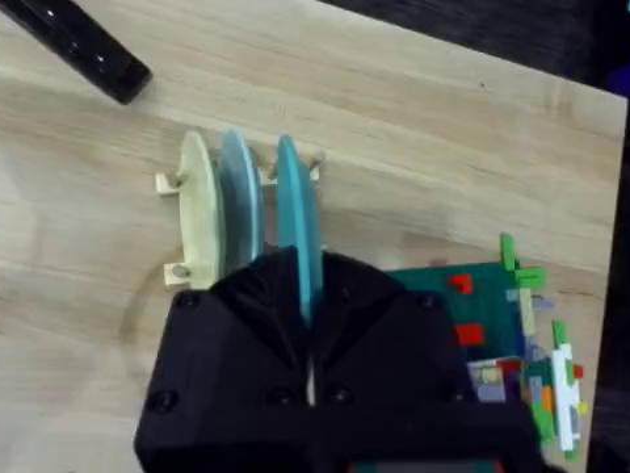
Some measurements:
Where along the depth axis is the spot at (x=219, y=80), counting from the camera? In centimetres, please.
38.8 centimetres
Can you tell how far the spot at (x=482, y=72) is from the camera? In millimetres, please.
448 millimetres
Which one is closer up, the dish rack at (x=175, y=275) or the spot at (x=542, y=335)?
The dish rack at (x=175, y=275)
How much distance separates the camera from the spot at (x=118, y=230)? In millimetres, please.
362 millimetres
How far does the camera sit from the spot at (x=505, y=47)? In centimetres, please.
149.9 centimetres
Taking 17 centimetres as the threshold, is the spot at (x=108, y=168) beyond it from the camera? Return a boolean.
True
